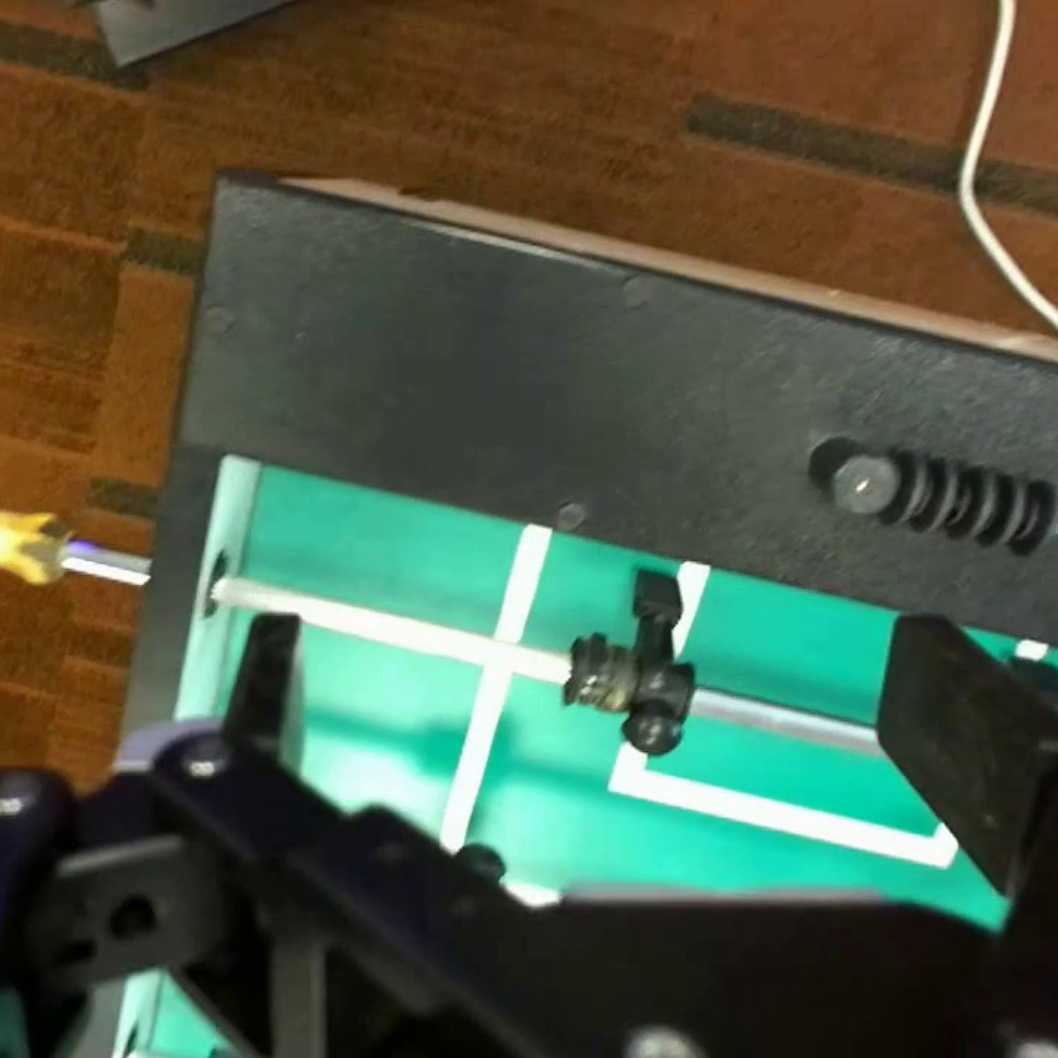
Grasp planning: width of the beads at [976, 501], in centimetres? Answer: about 2.9cm
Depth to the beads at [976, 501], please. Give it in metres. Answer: about 0.442m
